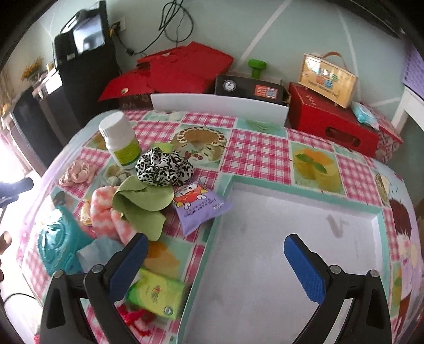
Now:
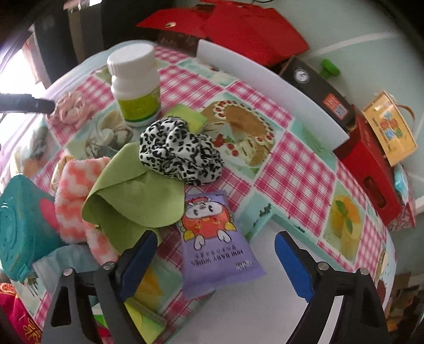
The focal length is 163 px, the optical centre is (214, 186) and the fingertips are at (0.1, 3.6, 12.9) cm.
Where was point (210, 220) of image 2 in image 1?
[191, 193]
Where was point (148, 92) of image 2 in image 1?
[130, 141]
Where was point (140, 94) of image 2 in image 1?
[125, 144]
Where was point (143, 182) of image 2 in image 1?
[146, 191]
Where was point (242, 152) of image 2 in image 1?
[204, 155]
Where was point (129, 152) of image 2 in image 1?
[132, 178]
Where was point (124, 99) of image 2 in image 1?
[117, 150]
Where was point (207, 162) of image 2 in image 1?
[179, 164]
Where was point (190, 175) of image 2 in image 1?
[172, 175]
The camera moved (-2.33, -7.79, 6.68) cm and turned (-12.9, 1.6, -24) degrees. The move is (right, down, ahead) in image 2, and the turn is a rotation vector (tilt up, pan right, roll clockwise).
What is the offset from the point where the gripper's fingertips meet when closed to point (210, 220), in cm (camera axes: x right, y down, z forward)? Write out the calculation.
Match in image 1: (191, 193)
Lens distortion: small
Without the rotation = (191, 193) rotated by (12.9, -1.6, 24) degrees = (193, 146)
Disparity in y = 146 - 220 = -74 px
Pixels from centre = 146 - 186 = -40 px
Depth = (focal length · move down - pixels from centre · move ahead) / disparity = (163 · (-7.79) - (-40) · 6.68) / (-74) = (-1269.77 - (-267.2)) / (-74) = -1002.57 / (-74) = 13.5 cm
Right of the camera = (x - centre x) · depth / focal length = (210 - 214) · 13.5 / 163 = -0.3 cm
Down from the camera = (y - centre y) · depth / focal length = (220 - 186) · 13.5 / 163 = 2.8 cm
From the fingertips = (right, down, depth) - fingertips = (-0.3, 2.8, 13.5) - (0.1, 3.6, 12.9) = (-0.4, -0.8, 0.6) cm
Is that point where the fingertips would close? maybe
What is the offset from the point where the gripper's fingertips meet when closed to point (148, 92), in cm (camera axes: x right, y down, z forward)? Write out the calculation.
Match in image 1: (130, 141)
Lens distortion: large, but it has little effect on this depth
Without the rotation = (130, 141) rotated by (12.9, -1.6, 24) degrees = (151, 61)
Disparity in y = 61 - 92 = -31 px
Pixels from centre = 61 - 186 = -125 px
Depth = (focal length · move down - pixels from centre · move ahead) / disparity = (163 · (-7.79) - (-125) · 6.68) / (-31) = (-1269.77 - (-835)) / (-31) = -434.77 / (-31) = 14.0 cm
Right of the camera ≈ -7.0 cm
Down from the camera ≈ -9.9 cm
From the fingertips = (right, down, depth) - fingertips = (-7.0, -9.9, 14.0) - (0.1, 3.6, 12.9) = (-7.1, -13.5, 1.1) cm
Is that point where the fingertips would close? no
